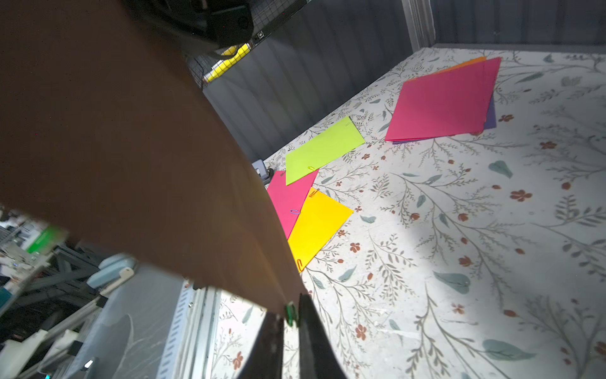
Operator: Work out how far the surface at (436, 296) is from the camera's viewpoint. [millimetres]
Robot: Roughly 227 mm from the viewpoint.
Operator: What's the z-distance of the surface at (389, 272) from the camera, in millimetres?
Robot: Roughly 269 mm from the viewpoint.
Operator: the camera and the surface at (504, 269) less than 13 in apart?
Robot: yes
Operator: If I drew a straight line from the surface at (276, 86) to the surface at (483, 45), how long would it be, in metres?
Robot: Looks like 0.515 m.
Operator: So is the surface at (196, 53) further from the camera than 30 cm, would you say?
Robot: no
